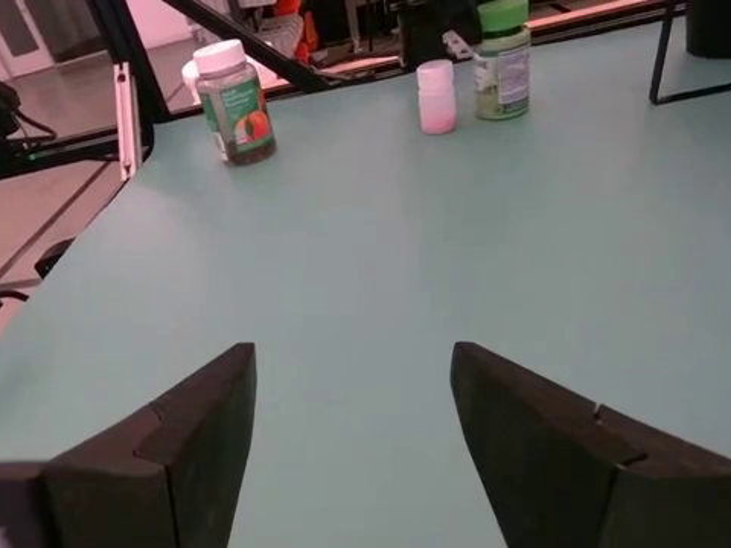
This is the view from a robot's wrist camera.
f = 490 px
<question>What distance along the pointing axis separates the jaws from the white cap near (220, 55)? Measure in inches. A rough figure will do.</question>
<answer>17 inches</answer>
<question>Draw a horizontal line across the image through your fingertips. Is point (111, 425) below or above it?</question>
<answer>below</answer>
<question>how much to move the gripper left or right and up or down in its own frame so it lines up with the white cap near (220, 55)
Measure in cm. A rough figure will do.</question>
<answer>left 9 centimeters, up 9 centimeters</answer>
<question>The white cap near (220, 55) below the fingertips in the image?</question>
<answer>no</answer>
